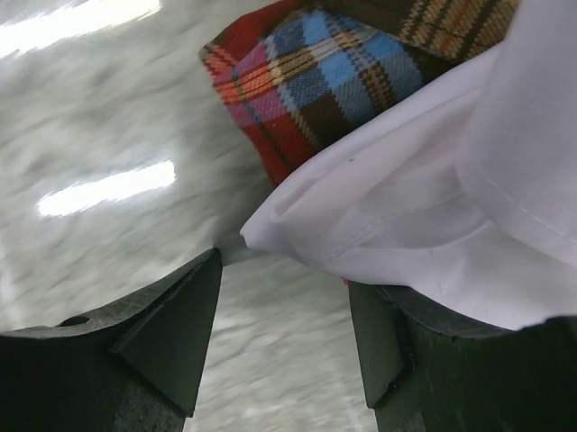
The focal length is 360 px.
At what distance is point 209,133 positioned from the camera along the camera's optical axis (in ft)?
0.410

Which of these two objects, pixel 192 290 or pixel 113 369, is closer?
pixel 113 369

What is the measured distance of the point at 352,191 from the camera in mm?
115

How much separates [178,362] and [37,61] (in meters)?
0.100

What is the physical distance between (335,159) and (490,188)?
0.054 metres

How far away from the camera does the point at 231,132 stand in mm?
125

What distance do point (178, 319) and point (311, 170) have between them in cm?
5.8

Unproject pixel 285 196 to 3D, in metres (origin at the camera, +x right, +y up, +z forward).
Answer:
(-0.003, 0.006, 0.115)

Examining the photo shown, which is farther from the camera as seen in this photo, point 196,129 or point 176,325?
point 196,129

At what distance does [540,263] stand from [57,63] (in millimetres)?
181

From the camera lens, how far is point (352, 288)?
133 millimetres

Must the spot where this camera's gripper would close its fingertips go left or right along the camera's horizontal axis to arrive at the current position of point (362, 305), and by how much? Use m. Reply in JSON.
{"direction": "right", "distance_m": 0.027}

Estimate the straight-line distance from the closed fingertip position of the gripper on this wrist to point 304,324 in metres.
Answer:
0.048

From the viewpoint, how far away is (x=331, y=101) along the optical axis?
0.355 feet

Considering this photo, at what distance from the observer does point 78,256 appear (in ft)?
0.475

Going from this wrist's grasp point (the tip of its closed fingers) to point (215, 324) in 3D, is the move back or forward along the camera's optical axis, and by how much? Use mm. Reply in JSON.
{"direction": "forward", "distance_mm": 23}

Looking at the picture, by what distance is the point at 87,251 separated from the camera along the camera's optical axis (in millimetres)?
144

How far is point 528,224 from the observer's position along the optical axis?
4.77 inches

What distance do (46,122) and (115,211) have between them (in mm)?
38

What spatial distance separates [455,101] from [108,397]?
11.3 centimetres

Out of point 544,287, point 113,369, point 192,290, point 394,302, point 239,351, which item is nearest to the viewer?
point 113,369

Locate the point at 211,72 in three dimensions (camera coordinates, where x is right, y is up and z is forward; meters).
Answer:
(-0.026, 0.044, 0.109)

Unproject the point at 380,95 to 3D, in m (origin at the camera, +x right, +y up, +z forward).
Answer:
(0.026, 0.036, 0.109)

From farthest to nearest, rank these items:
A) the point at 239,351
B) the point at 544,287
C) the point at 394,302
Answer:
1. the point at 239,351
2. the point at 544,287
3. the point at 394,302

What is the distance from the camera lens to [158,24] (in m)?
0.107

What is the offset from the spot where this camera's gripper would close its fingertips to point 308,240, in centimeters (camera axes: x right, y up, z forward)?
(1.0, 0.9, -2.5)

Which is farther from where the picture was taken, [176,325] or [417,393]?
[176,325]
